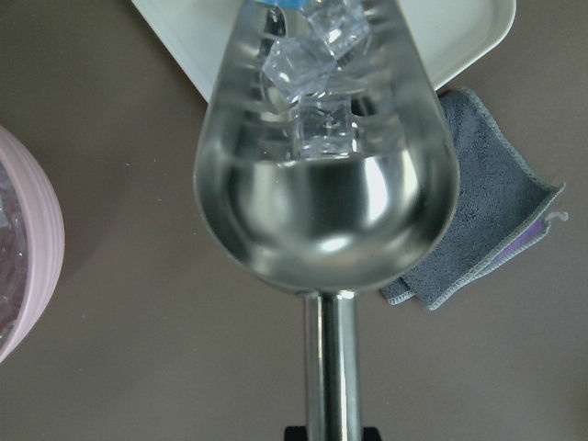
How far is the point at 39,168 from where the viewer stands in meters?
0.27

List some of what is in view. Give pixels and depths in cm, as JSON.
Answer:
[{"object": "scoop", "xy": [326, 201], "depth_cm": 14.2}]

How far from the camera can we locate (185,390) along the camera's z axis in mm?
333

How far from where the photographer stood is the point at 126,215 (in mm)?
323

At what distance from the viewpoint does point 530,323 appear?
1.066 feet

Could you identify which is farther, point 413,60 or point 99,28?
point 99,28

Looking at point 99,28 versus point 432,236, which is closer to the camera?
point 432,236

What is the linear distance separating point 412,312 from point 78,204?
0.880ft

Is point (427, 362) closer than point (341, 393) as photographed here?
No

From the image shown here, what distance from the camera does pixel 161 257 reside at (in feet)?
1.07

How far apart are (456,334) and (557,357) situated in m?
0.08

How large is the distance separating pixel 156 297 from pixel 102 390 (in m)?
0.09

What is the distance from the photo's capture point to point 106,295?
32.8cm

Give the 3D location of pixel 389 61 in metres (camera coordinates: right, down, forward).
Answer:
(0.038, -0.063, 0.170)

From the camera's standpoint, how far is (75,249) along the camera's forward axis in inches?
12.83

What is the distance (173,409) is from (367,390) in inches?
6.02

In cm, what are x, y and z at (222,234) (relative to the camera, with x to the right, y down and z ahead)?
(-2.5, 0.5, 14.7)
